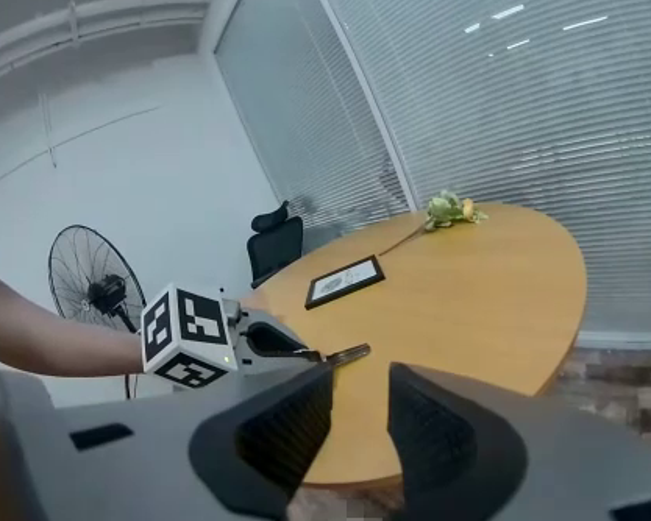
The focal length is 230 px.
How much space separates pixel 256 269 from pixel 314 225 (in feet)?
1.707

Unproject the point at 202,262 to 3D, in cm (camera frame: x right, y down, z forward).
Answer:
(-91.1, 2.3, 167.4)

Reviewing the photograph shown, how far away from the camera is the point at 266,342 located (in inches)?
12.60

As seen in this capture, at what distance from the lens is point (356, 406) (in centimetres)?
26.2

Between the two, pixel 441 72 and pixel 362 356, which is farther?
pixel 441 72

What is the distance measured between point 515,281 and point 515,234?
186 mm

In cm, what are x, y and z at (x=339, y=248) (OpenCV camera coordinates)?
(5.5, -4.6, 92.9)

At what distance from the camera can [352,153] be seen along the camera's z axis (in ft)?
3.599

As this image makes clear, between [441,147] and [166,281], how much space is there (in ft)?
6.152

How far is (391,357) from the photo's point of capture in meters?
0.306

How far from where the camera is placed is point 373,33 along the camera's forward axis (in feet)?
2.219

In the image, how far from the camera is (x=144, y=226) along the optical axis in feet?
4.944

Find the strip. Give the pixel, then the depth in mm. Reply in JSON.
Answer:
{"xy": [344, 354], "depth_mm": 341}

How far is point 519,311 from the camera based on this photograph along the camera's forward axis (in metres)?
0.252

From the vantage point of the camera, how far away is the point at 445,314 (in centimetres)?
32.8

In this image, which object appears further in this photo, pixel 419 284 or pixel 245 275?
pixel 245 275

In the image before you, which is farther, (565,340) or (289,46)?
(289,46)

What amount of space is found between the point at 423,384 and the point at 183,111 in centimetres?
221.4
